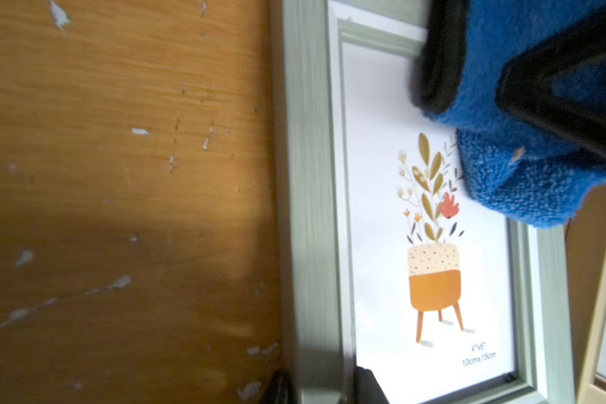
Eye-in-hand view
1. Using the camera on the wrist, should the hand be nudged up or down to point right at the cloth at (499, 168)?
Up.
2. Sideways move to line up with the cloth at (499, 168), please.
8.1 cm right.
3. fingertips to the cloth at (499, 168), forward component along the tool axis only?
4.9 cm.
